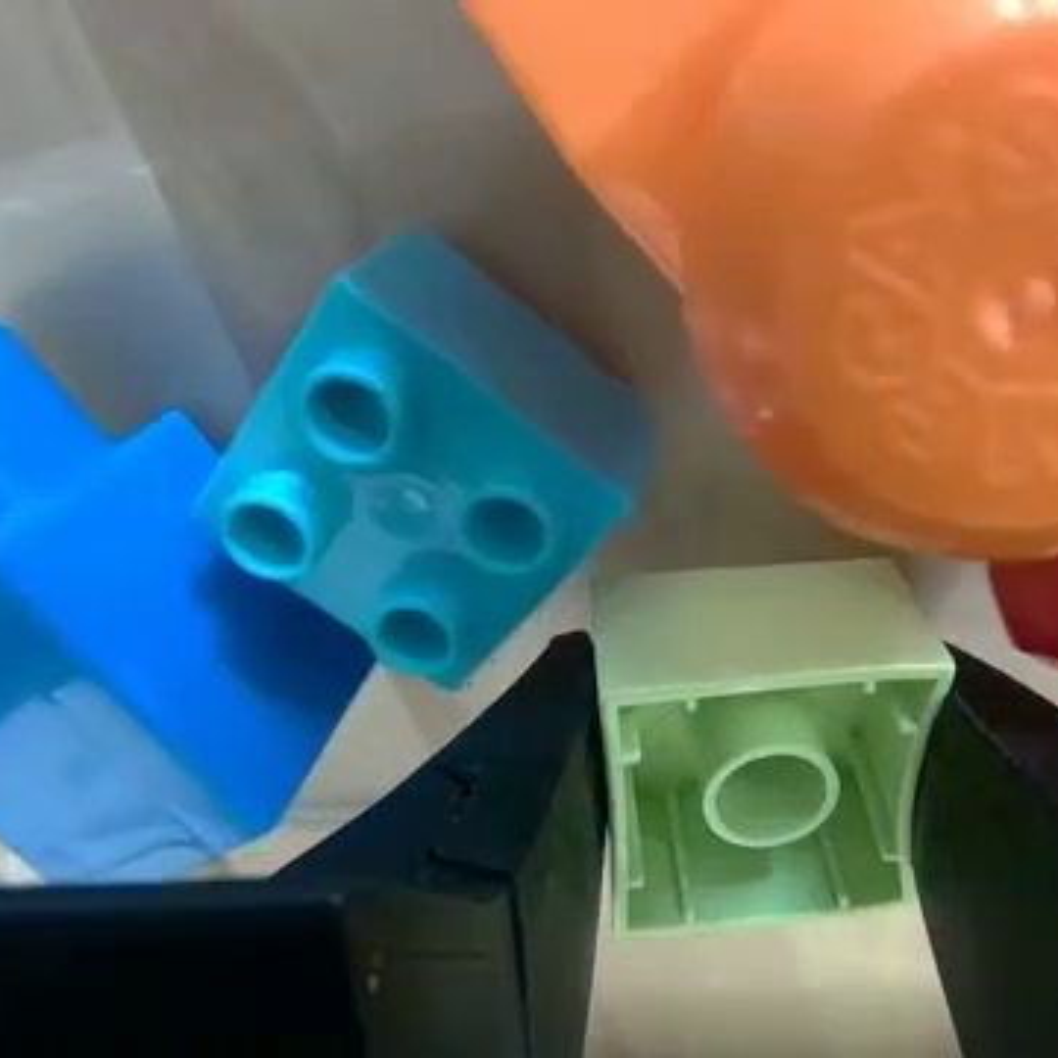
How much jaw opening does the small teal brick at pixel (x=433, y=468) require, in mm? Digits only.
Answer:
32
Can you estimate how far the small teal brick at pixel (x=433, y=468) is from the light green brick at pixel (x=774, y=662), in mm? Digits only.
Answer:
36
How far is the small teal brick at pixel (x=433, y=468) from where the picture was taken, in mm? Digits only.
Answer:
88
